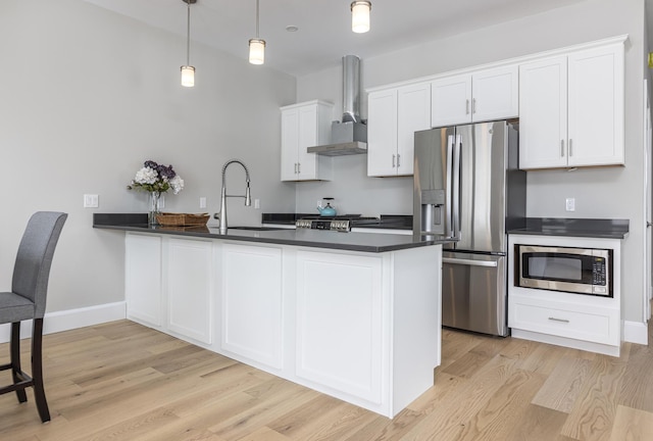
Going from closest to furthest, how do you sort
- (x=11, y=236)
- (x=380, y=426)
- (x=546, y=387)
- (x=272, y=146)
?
(x=380, y=426) → (x=546, y=387) → (x=11, y=236) → (x=272, y=146)

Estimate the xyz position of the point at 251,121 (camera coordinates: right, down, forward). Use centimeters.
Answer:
(-89, -116, 508)

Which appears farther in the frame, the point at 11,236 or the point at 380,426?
the point at 11,236

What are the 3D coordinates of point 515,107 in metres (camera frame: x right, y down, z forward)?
(1.58, -0.94, 3.58)

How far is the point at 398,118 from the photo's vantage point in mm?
4293

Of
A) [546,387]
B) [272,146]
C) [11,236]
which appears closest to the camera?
[546,387]

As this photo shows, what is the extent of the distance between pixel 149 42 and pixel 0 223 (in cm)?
206

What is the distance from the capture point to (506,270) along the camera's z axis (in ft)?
11.2

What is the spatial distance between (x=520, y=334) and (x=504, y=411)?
1438 mm

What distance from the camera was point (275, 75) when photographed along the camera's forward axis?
5.38 m

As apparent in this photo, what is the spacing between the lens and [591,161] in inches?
128

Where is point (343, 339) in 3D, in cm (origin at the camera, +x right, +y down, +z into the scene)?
(9, 61, 222)

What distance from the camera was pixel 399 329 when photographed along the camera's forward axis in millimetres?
2115

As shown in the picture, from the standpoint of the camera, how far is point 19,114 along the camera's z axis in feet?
10.8

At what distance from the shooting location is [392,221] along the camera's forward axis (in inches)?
185

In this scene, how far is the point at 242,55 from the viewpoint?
4887mm

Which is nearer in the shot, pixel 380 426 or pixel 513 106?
pixel 380 426

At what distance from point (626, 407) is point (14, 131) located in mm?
4356

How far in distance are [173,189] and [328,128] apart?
6.55 ft

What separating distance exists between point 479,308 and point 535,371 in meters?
0.80

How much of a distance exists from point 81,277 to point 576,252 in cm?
396

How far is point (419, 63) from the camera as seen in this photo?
457cm

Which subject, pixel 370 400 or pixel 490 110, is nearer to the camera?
pixel 370 400
